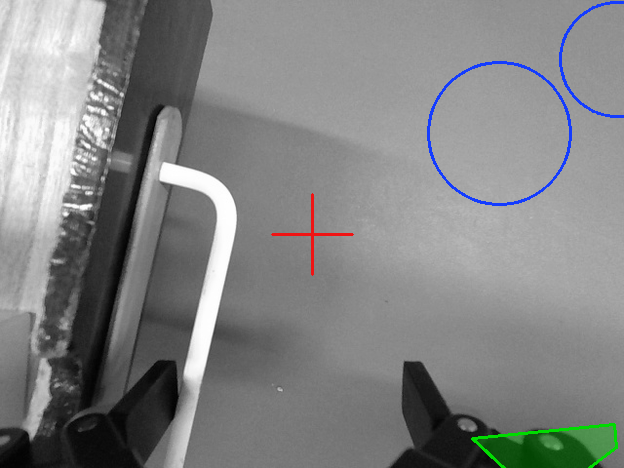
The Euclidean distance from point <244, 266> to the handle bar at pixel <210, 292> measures 14.8 centimeters.
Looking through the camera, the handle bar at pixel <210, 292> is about 13.6 centimeters away.
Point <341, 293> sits 29.0 centimeters from the camera.
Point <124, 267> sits 13.5 centimeters from the camera.
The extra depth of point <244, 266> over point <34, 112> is 16.3 centimeters.
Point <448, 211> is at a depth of 29.7 centimeters.
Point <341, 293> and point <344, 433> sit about 10.8 centimeters from each other.
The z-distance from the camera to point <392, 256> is 29.3 centimeters.
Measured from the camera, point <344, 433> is 29.1 centimeters away.
